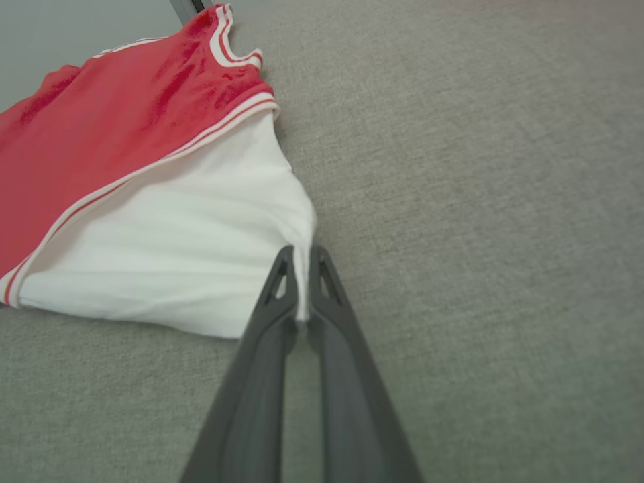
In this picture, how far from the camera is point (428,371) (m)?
0.097 metres
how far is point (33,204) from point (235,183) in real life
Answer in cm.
12.6 centimetres
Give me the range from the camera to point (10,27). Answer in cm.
55.4 centimetres
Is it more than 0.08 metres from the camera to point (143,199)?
Yep
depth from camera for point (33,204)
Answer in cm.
17.3 centimetres
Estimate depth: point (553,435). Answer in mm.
84 millimetres
